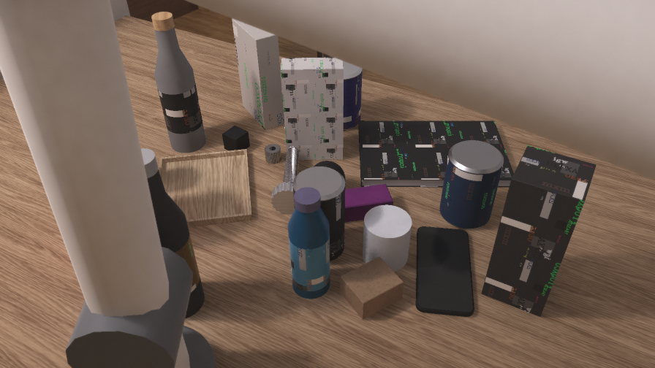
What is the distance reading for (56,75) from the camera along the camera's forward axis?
335 millimetres

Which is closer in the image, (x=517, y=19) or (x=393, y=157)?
(x=517, y=19)

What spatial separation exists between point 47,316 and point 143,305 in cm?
29.1

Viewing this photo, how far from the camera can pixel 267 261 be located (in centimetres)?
76.6

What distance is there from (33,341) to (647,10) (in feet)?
2.324

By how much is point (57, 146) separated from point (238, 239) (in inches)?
17.60

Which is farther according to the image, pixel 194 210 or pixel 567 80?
pixel 194 210

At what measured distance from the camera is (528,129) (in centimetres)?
24.6

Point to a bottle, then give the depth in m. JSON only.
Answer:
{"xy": [177, 89], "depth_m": 0.877}

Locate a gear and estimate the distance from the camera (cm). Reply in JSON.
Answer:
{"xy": [273, 153], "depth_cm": 91.6}

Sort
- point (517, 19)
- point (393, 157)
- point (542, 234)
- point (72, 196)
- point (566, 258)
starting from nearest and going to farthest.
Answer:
point (517, 19) → point (72, 196) → point (542, 234) → point (566, 258) → point (393, 157)

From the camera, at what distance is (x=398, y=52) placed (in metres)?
0.235

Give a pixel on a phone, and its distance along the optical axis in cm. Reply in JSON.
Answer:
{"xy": [444, 272], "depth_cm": 73.8}

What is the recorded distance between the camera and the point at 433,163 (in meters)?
0.901

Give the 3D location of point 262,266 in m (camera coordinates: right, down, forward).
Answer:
(-0.087, 0.111, 0.761)

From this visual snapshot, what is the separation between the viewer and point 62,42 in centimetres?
32.4

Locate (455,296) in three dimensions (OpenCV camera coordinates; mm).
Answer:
(161, 141, 708)

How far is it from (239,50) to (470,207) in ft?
1.583

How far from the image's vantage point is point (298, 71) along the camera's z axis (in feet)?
2.722

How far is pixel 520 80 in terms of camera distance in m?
0.221

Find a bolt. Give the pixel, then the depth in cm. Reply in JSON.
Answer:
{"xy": [285, 189], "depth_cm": 81.0}
